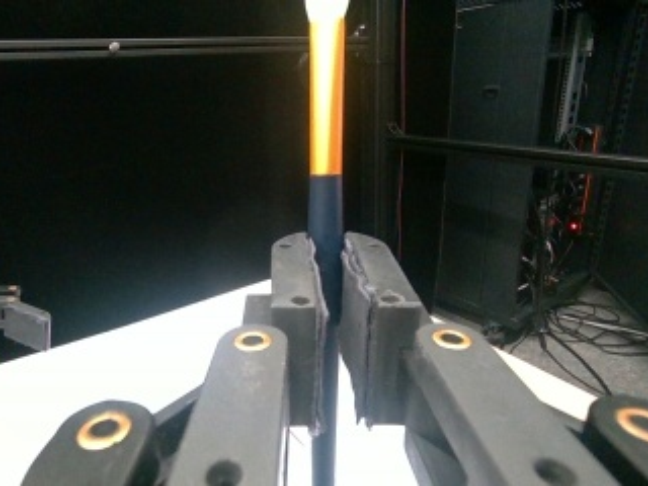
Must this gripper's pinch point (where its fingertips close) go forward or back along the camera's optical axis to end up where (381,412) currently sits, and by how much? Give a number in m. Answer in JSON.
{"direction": "back", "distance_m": 0.034}

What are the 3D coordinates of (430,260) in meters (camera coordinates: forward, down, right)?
(1.768, 0.067, 0.413)

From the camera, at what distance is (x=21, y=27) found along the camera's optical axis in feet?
2.768

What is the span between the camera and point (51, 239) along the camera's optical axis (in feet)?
3.143

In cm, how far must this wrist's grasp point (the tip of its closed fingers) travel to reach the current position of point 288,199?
120.9

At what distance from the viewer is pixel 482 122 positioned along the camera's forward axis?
1.504 meters

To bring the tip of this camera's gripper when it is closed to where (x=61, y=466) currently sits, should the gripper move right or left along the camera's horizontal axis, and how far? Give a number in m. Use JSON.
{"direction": "left", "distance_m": 0.028}

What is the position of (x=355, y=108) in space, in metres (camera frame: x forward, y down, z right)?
(1.399, -0.425, 0.097)

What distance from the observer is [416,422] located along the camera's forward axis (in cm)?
7.3

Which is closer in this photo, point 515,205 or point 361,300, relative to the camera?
point 361,300

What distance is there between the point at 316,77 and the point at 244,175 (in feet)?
3.775

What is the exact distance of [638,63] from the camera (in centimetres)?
164.2

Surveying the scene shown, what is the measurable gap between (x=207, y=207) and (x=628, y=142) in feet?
5.052

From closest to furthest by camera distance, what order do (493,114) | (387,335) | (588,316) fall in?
(387,335) < (493,114) < (588,316)

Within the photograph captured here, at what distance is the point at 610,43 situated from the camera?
5.510 feet

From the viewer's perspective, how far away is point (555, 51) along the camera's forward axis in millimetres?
1623

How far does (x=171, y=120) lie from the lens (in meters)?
1.052

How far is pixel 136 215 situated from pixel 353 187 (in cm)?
70.3

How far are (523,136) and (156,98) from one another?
1089 millimetres

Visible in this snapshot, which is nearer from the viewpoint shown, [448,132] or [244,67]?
[244,67]

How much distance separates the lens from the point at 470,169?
1.625 m

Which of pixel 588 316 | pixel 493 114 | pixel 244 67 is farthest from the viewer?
pixel 588 316

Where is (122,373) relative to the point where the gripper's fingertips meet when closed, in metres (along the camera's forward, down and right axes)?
(0.315, 0.125, -0.203)

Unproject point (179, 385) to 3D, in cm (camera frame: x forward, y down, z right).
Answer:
(41.2, 13.7, -13.9)

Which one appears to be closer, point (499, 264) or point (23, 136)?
point (23, 136)

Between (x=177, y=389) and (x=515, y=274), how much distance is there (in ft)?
4.787

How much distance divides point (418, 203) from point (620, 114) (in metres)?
0.827
